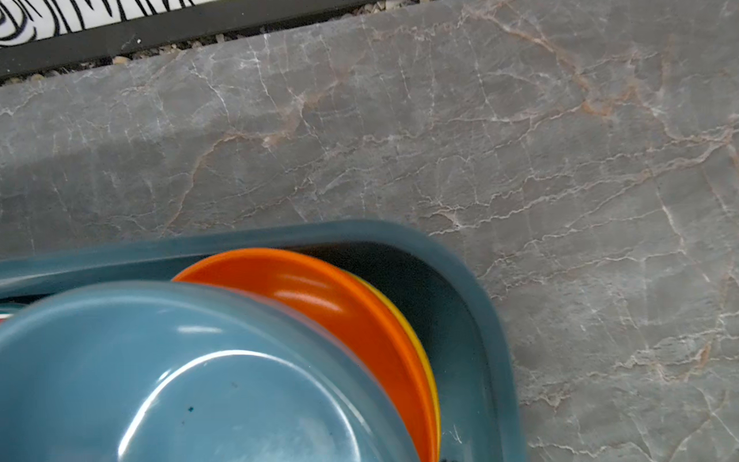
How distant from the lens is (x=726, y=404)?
14.9 cm

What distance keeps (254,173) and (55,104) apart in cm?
15.2

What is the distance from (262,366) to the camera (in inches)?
4.31

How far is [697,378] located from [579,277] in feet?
0.22

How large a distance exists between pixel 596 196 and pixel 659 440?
11.0 centimetres

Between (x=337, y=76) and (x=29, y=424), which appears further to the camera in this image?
(x=337, y=76)

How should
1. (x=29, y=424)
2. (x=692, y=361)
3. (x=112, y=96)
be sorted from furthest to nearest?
(x=112, y=96), (x=692, y=361), (x=29, y=424)

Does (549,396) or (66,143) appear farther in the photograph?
(66,143)

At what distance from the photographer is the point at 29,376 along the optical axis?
96 mm

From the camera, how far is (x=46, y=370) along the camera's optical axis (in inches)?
3.83

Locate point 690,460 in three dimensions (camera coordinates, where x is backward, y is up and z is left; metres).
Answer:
(-0.150, -0.097, -0.144)

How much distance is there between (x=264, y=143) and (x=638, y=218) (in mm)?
203

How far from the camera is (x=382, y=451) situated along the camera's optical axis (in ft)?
0.23

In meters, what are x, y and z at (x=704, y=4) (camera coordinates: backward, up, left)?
(-0.176, 0.103, -0.163)

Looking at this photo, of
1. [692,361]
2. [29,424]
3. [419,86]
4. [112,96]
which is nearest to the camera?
[29,424]

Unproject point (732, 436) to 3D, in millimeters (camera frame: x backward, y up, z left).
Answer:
(-146, -85, -162)

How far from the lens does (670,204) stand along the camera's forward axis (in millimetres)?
168

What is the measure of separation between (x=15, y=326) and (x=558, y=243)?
189 millimetres

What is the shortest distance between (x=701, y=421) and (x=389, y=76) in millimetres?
221

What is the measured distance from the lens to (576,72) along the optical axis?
19.0 cm

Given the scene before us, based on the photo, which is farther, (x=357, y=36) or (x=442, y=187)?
(x=357, y=36)

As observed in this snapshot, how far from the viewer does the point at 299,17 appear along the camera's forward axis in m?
0.26

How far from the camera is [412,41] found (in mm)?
219
